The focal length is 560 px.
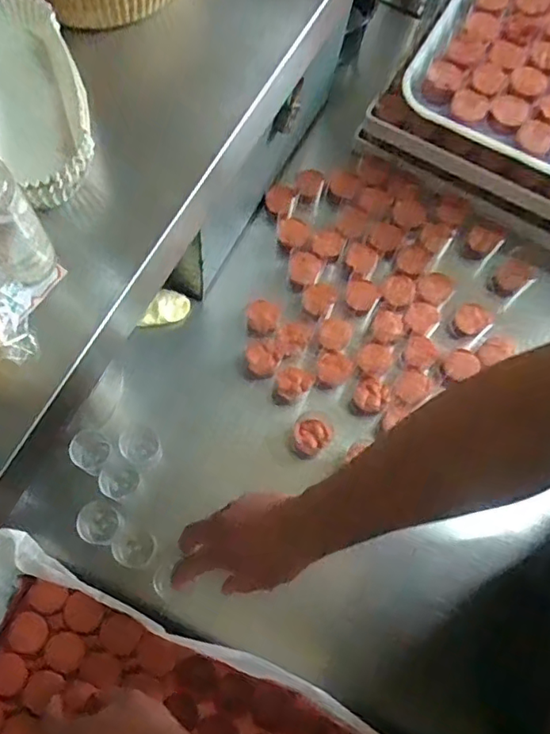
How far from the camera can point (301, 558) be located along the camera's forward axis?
49.5cm

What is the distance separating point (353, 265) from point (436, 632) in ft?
1.424

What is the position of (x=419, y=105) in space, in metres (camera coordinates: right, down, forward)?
(0.156, -0.286, 0.715)

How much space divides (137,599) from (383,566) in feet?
0.927

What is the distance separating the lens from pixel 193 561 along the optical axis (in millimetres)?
511

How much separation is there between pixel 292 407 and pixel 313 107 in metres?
0.424

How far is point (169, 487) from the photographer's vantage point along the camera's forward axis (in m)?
0.640

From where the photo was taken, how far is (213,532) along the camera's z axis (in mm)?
513

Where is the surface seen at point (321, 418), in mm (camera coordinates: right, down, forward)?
(48, 69, 661)

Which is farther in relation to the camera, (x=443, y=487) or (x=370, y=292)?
(x=370, y=292)

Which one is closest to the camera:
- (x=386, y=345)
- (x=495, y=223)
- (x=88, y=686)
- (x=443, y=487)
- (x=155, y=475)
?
(x=443, y=487)

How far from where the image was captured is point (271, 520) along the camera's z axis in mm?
499

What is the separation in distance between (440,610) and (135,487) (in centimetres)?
36.2

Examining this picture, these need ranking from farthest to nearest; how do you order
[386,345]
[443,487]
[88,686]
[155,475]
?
[386,345] → [155,475] → [88,686] → [443,487]

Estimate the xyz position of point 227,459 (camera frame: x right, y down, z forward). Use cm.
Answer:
(-6.2, 11.8, 65.9)

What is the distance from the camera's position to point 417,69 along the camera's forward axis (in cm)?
71.8

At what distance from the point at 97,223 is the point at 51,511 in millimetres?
384

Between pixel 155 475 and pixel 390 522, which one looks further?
pixel 155 475

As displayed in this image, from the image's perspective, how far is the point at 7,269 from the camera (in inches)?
13.20

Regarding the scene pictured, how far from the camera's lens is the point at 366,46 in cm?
92.0

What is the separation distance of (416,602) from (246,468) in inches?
9.39

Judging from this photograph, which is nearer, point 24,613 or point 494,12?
point 24,613

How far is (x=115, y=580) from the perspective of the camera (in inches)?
23.67
